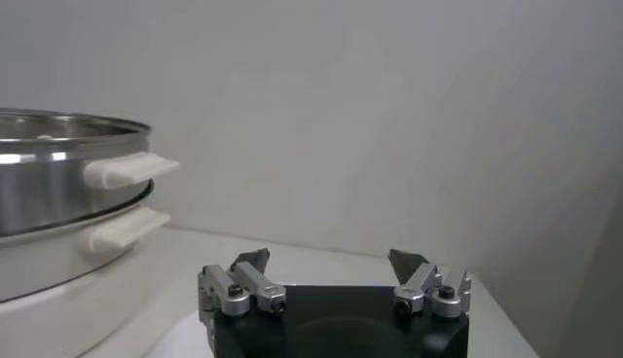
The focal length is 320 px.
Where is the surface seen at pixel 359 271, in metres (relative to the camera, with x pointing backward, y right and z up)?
(-0.544, 0.076, -0.156)

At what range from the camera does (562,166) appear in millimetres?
526

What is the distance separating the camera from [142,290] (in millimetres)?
388

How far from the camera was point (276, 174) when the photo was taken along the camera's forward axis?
591mm

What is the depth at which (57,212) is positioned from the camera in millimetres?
264

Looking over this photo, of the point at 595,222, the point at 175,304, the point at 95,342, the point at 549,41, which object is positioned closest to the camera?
the point at 95,342

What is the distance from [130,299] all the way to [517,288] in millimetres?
626

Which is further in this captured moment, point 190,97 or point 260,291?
point 190,97

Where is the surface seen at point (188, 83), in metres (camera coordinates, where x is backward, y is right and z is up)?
(-0.582, -0.232, 0.178)

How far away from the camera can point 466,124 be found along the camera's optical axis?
0.530 m

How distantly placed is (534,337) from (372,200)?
408mm

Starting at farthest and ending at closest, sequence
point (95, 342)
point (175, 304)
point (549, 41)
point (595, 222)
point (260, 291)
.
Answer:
point (595, 222) → point (549, 41) → point (175, 304) → point (95, 342) → point (260, 291)

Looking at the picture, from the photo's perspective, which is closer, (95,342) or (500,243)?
(95,342)

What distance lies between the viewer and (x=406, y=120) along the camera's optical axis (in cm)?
54.1

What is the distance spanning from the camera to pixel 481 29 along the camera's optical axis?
499 mm

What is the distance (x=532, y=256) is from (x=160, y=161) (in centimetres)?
61.9

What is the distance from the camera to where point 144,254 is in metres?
0.388

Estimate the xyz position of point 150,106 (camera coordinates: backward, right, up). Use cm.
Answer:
(-59.9, -31.1, 14.0)

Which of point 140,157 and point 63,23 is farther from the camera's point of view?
point 63,23

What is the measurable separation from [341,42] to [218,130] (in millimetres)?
270

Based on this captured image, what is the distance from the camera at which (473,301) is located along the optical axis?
49.2 cm

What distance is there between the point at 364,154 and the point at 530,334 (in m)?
0.468

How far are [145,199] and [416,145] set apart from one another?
42.0cm
